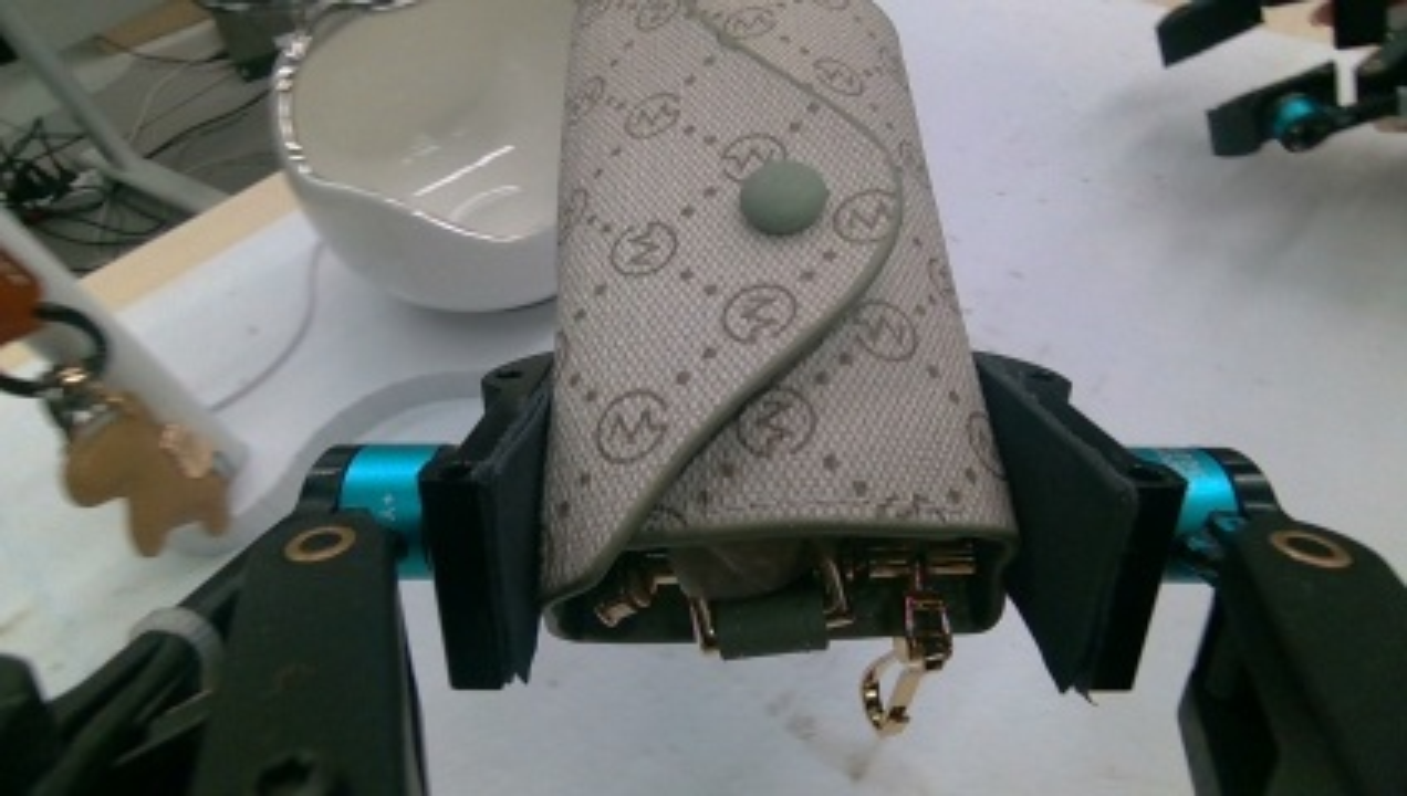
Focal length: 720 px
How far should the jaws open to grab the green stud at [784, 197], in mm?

11 millimetres.

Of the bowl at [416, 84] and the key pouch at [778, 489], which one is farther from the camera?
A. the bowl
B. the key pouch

A

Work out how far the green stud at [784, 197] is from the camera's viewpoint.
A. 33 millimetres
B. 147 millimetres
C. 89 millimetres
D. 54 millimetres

C

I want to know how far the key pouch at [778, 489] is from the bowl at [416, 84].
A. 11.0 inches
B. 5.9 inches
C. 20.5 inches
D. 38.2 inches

A

